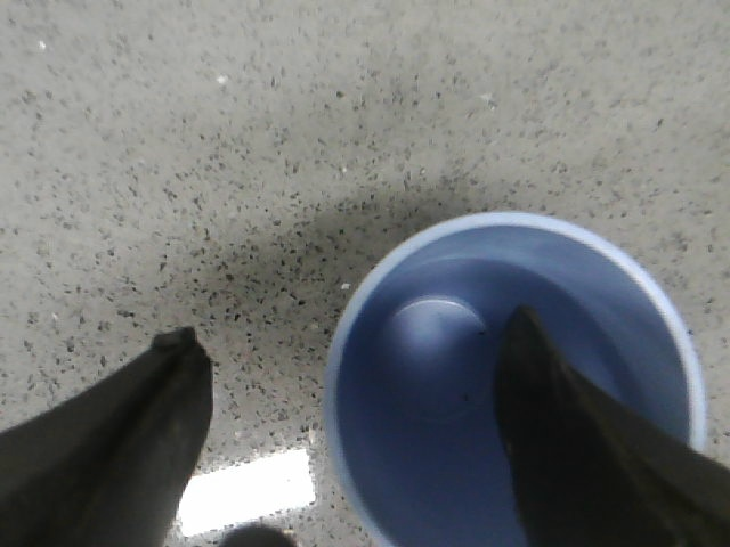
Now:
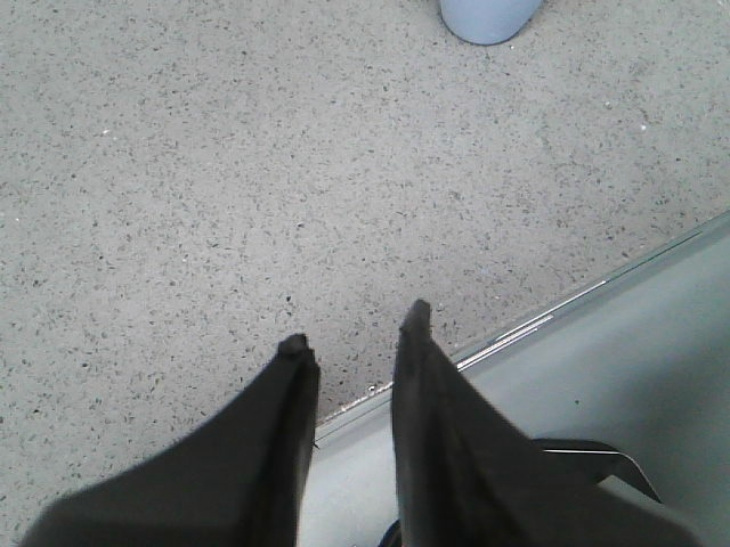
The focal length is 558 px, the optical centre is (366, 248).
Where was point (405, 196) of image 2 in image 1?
out of view
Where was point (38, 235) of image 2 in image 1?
out of view
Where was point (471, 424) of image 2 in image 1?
on the gripper
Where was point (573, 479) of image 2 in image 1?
on the gripper
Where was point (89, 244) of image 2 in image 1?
out of view
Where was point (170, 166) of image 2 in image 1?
out of view
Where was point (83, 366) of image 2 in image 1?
out of view
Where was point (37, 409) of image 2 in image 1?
out of view
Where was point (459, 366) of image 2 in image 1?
out of view
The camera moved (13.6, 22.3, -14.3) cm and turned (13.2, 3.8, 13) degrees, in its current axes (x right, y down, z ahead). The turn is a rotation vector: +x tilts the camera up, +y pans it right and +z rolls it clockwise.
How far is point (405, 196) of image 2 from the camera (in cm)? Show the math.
In image 1: out of view, so can't triangulate
Estimated depth ≈ 31.6 cm
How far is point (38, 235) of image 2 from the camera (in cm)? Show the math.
In image 1: out of view, so can't triangulate
Estimated depth ≈ 29.9 cm
